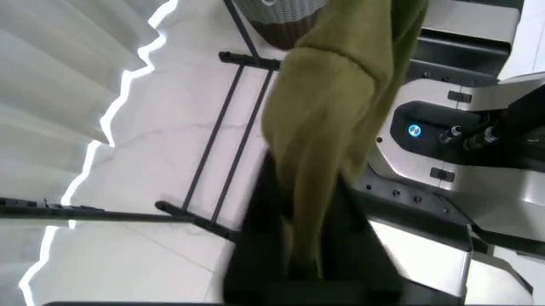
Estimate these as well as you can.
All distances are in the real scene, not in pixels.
Pixel (390,162) and pixel (152,87) are 1281 mm apart.
Measured from the camera, the closer of pixel (390,162) and pixel (183,226) is pixel (390,162).
The distance separating pixel (183,226) and pixel (200,239) is roughly 93 mm.
Pixel (88,121) is at a depth of 1260 mm.
Measured in 3D, the distance from pixel (88,121) to pixel (34,91) is 248 mm.
Pixel (200,239) is at a depth of 1080 mm.
Of pixel (152,87) and pixel (34,91), the one with the larger depth is pixel (152,87).
Relative to the camera, pixel (31,244) sits at a depth of 1186 mm.
